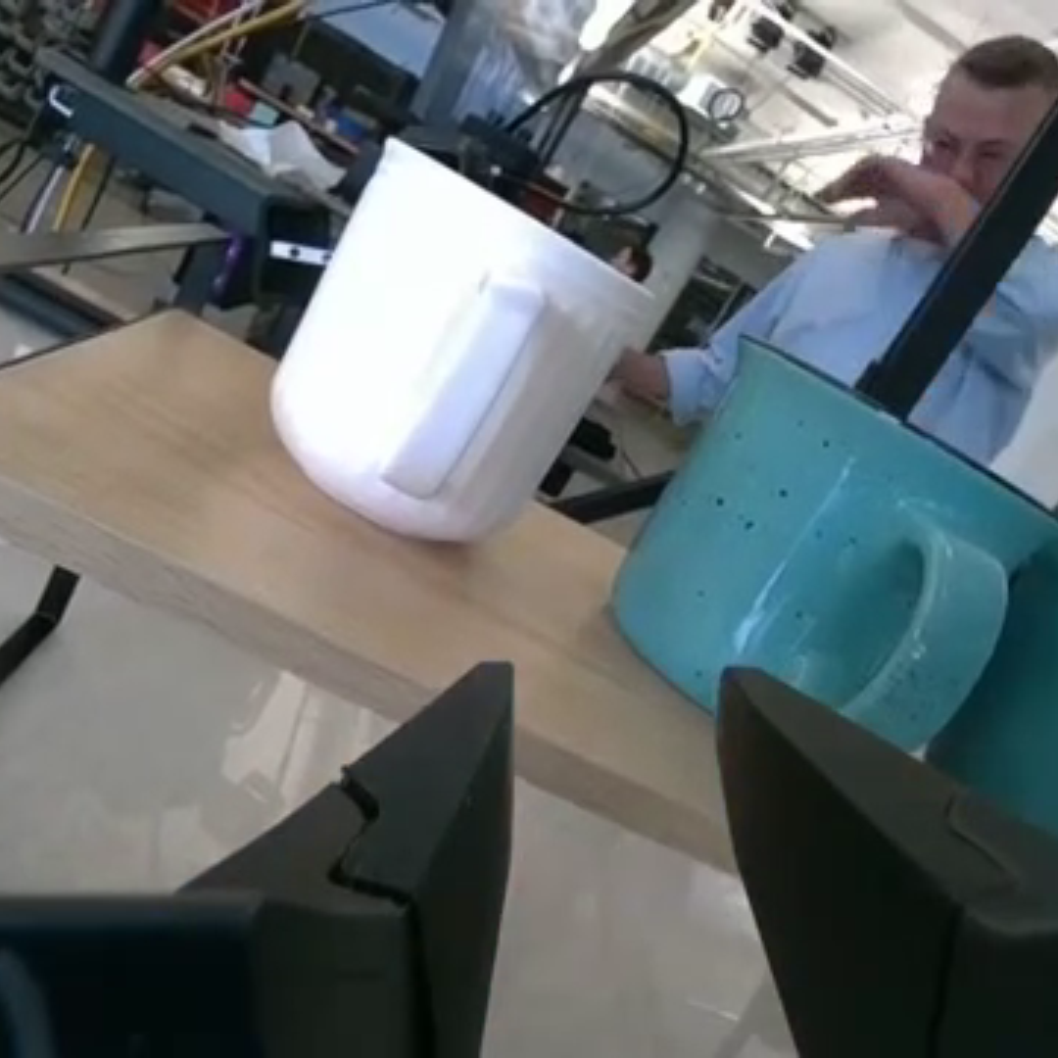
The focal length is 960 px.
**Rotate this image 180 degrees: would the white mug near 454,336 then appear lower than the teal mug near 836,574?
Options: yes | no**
yes

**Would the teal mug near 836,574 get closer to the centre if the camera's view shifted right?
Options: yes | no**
yes

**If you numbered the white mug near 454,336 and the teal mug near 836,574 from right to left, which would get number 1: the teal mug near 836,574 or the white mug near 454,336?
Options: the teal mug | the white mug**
the teal mug

